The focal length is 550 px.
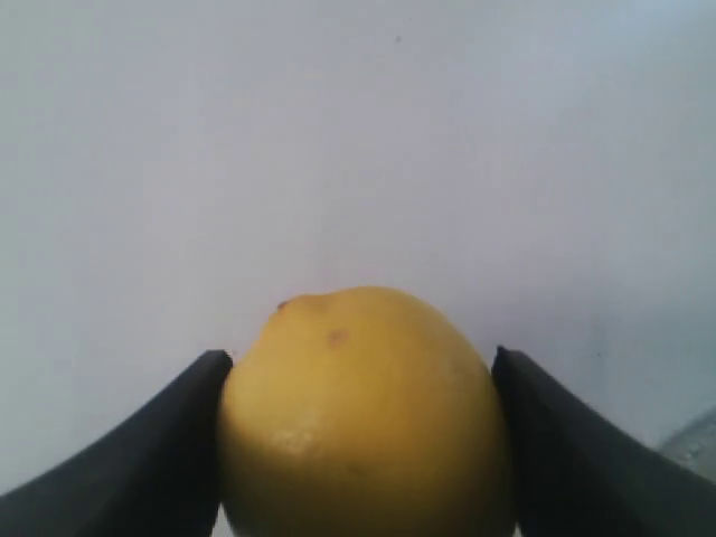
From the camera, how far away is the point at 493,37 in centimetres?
21.9

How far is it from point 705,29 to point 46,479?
312 millimetres

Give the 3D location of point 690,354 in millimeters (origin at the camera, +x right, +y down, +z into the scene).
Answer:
(147, 48, 244)

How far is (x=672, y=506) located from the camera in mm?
64

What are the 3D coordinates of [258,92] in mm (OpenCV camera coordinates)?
(-32, -50, 183)

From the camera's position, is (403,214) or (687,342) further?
(687,342)

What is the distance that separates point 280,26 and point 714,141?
0.207m

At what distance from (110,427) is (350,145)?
116mm

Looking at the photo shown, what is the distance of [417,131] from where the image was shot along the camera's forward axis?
204 mm

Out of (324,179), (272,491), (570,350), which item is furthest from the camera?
(570,350)

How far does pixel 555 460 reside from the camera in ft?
0.276

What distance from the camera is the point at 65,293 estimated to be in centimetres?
15.8

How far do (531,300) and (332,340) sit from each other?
0.141 m

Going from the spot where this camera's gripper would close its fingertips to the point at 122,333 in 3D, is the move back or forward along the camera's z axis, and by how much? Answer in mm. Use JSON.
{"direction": "forward", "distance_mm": 43}

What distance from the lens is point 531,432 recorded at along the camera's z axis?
93 mm

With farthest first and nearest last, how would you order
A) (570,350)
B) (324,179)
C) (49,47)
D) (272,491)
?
(570,350) → (324,179) → (49,47) → (272,491)

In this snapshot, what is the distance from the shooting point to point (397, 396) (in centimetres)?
9.0

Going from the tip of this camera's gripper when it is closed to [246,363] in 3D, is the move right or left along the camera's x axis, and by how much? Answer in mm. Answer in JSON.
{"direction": "left", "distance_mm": 22}

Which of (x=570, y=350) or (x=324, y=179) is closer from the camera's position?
(x=324, y=179)

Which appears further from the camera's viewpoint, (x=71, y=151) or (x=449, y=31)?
(x=449, y=31)

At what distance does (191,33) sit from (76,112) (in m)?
0.043

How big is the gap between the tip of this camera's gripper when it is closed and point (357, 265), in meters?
0.076

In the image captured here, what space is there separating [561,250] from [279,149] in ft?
0.397

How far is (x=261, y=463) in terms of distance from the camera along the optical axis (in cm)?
8.9

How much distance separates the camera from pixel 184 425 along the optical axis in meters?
0.086

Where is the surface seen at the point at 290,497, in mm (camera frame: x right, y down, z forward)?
(-10, 39, 86)

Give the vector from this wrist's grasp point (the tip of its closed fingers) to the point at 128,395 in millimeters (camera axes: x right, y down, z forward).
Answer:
(-68, 13, 43)
